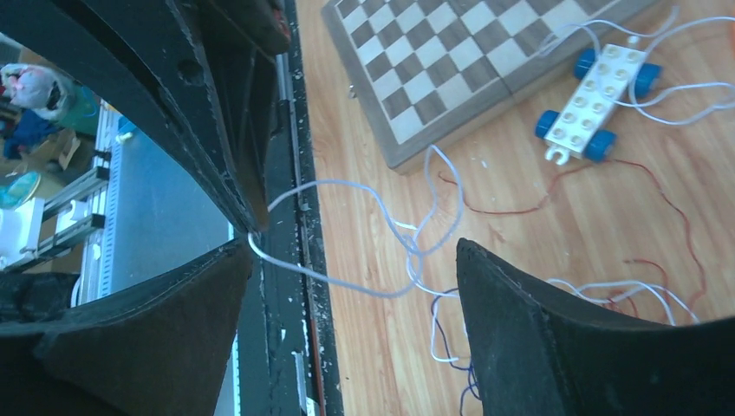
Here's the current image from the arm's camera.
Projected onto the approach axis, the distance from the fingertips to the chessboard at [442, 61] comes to 29.8 cm.
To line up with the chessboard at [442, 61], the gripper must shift right.
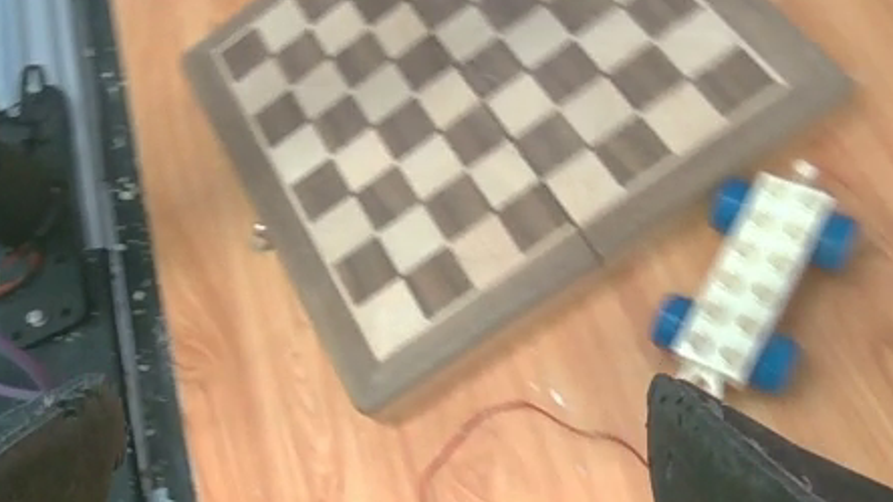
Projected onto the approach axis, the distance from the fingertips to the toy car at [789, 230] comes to 19.0 cm.
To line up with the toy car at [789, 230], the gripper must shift right.
